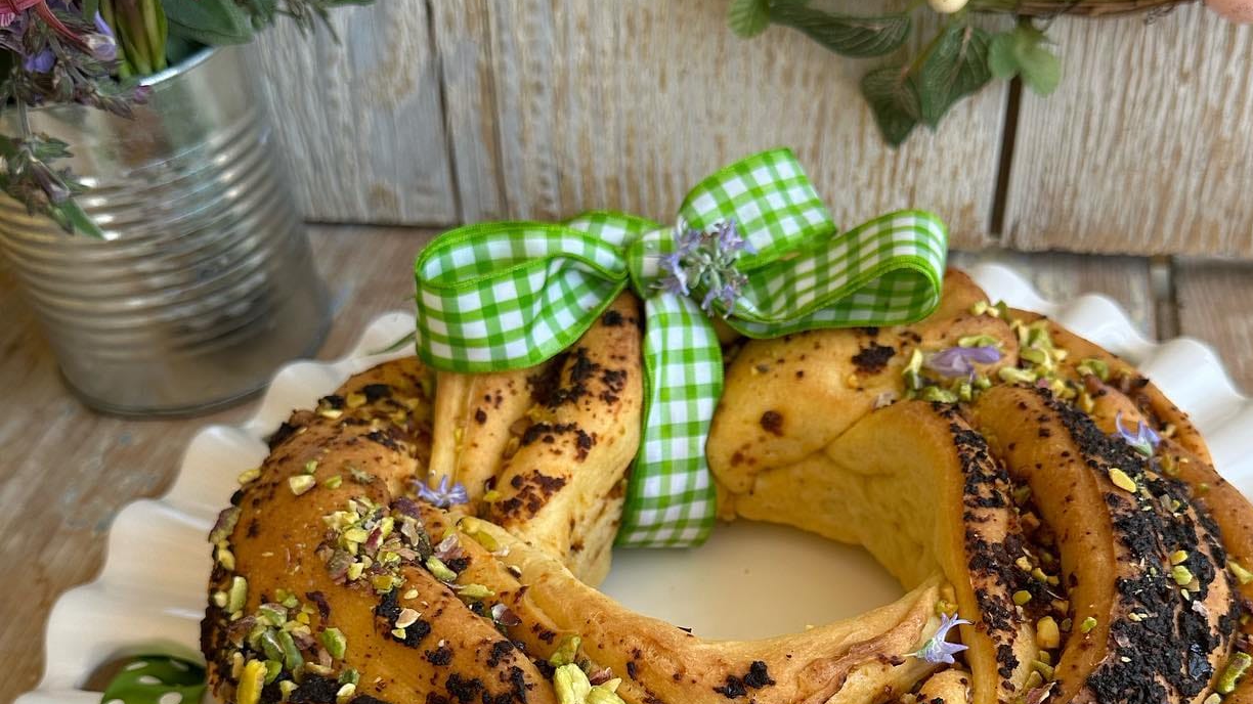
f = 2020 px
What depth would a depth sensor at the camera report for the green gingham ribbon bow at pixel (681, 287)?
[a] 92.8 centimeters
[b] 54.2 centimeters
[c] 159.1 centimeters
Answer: b
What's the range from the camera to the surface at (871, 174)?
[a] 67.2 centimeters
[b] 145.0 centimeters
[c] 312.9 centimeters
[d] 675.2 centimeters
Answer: a
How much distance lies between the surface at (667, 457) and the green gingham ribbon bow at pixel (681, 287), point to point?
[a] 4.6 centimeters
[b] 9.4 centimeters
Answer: a
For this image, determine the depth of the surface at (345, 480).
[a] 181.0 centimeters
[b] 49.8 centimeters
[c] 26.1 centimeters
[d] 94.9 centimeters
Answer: b
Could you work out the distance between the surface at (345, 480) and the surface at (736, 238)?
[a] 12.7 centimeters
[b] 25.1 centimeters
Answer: a
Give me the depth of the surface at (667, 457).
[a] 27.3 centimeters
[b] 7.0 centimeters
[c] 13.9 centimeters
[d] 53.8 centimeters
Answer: d
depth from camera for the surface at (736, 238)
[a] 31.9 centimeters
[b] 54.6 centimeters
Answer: b
